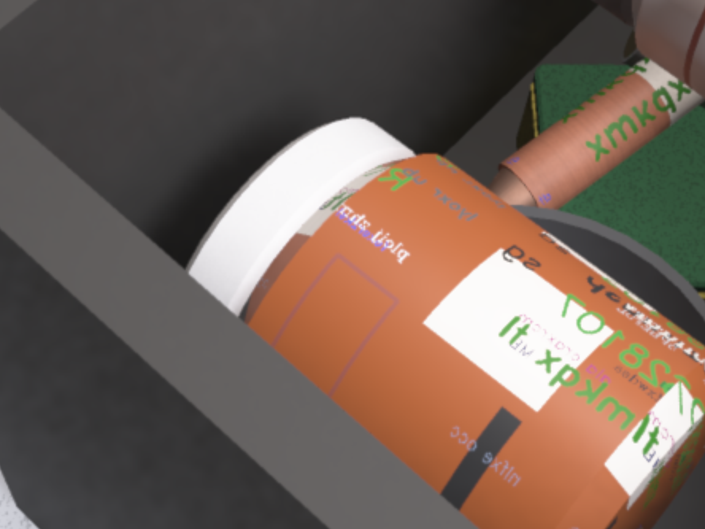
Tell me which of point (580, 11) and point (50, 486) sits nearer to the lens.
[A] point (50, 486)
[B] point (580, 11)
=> A
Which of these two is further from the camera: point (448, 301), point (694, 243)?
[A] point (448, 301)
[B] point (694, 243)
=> B
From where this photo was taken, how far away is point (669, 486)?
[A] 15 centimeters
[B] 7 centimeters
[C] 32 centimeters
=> C
